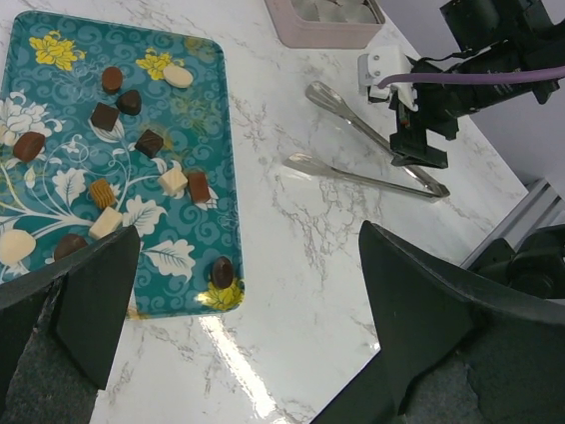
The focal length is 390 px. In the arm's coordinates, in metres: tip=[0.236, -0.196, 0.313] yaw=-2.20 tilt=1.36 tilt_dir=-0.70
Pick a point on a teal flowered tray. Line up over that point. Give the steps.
Teal flowered tray: at (60, 54)
Where the gripper would land: (158, 328)
Error right in the image ≈ -0.154 m
Error up in the image ≈ 0.316 m
Image right, in the arm's axes = (cos(yaw), sin(yaw)) = (cos(-2.20), sin(-2.20)) = (-0.589, -0.808)
Image up, in the arm's axes = (-sin(yaw), cos(yaw)) = (0.808, -0.589)
Move = error right × image right + error up × image up = -0.154 × (-0.589, -0.808) + 0.316 × (0.808, -0.589) = (0.346, -0.062) m
Goal = tip + move = (0.236, -0.196) + (0.346, -0.062) = (0.582, -0.258) m
Length of the move = √(0.346² + (-0.062)²) = 0.352 m
Lined up before moving (within 0.02 m)? 0.352 ≥ 0.02, so no
